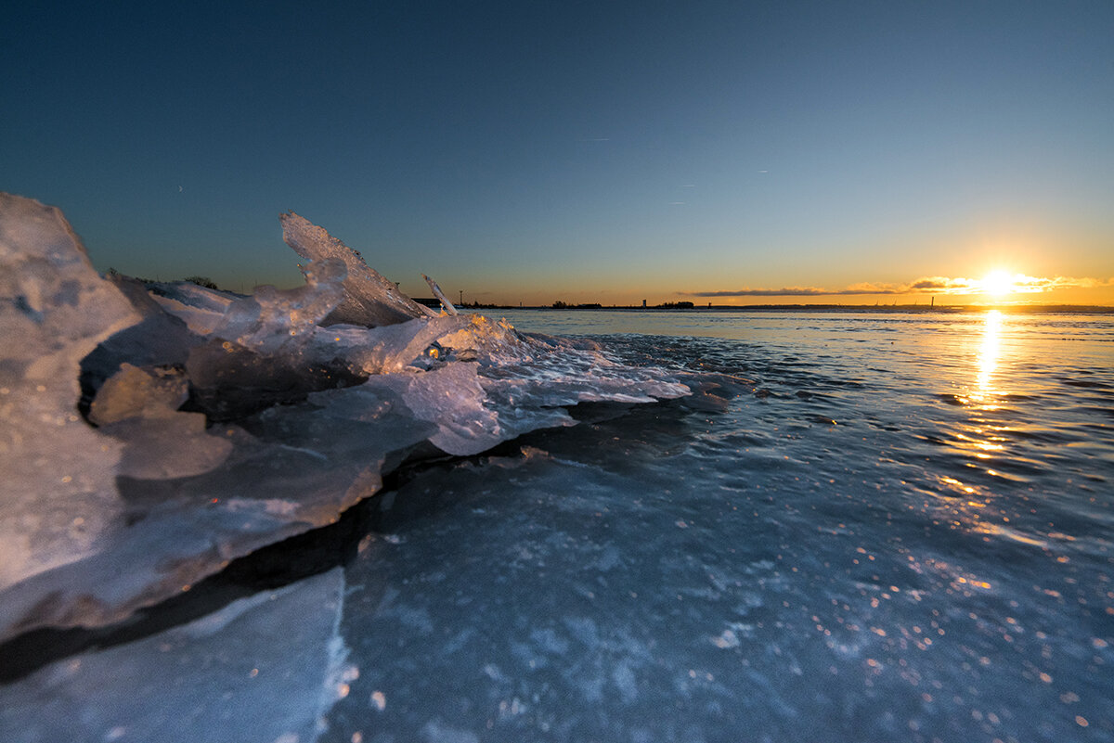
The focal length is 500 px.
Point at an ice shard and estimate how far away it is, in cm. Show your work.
Pixel: (358, 279)
Endpoints: (279, 216), (403, 322)
Apparent size = √((403 - 279)² + (322 - 216)²) = 163 px
Physical size ≈ 33.0 cm
Depth = focal length × physical size / apparent size = 500 × 33.0 / 163 = 101.2 cm
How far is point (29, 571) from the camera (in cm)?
47.3
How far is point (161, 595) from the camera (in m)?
0.49
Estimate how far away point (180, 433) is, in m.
0.57
